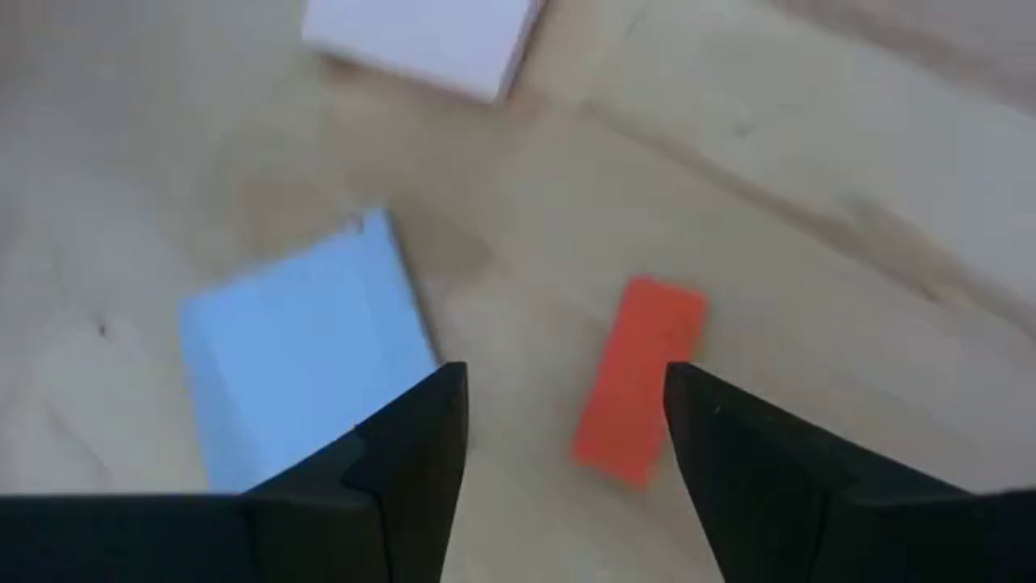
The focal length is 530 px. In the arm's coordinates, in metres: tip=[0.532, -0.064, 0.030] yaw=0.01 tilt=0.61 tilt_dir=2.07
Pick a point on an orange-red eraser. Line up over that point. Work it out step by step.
Orange-red eraser: pixel (638, 378)
Spot straight below the gripper: (590, 388)
Gap right in the picture: about 0.012 m
Gap up in the picture: about 0.002 m
Picture right, in the arm's axes = (cos(yaw), sin(yaw)) = (cos(0.01), sin(0.01)) = (1.000, 0.010)
Picture up, in the arm's axes = (-sin(yaw), cos(yaw)) = (-0.010, 1.000)
Move = gap right * picture right + gap up * picture up = 0.012 * (1.000, 0.010) + 0.002 * (-0.010, 1.000) = (0.012, 0.002) m
Goal = tip + move = (0.532, -0.064) + (0.012, 0.002) = (0.544, -0.062) m
Distance to move = sqrt(0.012^2 + 0.002^2) = 0.012 m
Already lined up (within 0.02 m)? 0.012 < 0.02, so yes
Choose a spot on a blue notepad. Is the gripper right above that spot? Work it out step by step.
Blue notepad: pixel (308, 371)
Spot straight below the gripper: (590, 388)
Gap right in the picture: about -0.084 m
Gap up in the picture: about 0.005 m
Picture right, in the arm's axes = (cos(yaw), sin(yaw)) = (cos(0.01), sin(0.01)) = (1.000, 0.010)
Picture up, in the arm's axes = (-sin(yaw), cos(yaw)) = (-0.010, 1.000)
Move = gap right * picture right + gap up * picture up = -0.084 * (1.000, 0.010) + 0.005 * (-0.010, 1.000) = (-0.084, 0.004) m
Goal = tip + move = (0.532, -0.064) + (-0.084, 0.004) = (0.448, -0.060) m
Distance to move = sqrt((-0.084)^2 + 0.004^2) = 0.084 m
Lined up (within 0.02 m)? 0.084 >= 0.02, so no
